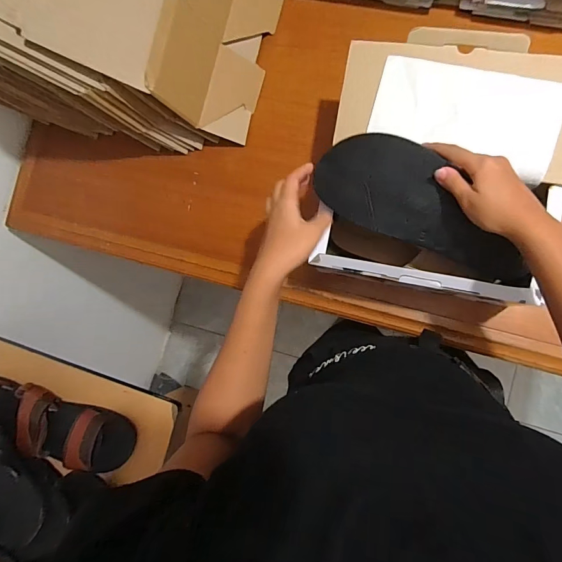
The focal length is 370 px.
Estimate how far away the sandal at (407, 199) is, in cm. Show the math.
Edge pixels: (313, 178), (528, 269)
Actual span ≈ 27.4 cm
Span in pixels = √((528 − 313)² + (269 − 178)²) = 233 px
Distance from the camera = focal length × actual span ÷ span in pixels = 370 × 27.4 ÷ 233 = 43.5 cm
